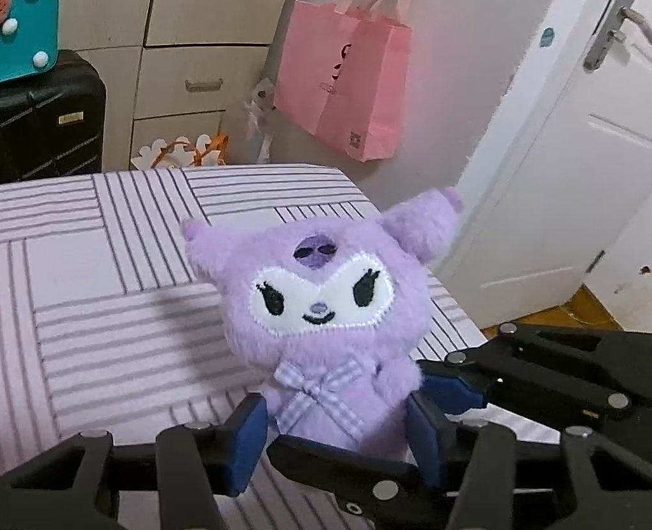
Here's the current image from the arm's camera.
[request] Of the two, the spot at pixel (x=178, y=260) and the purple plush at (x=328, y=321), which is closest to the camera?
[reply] the purple plush at (x=328, y=321)
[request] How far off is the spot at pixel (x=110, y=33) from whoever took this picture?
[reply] ~81 cm
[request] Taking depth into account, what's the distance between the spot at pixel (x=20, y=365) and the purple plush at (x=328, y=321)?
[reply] ~15 cm
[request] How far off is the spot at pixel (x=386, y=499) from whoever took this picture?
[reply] ~11 cm
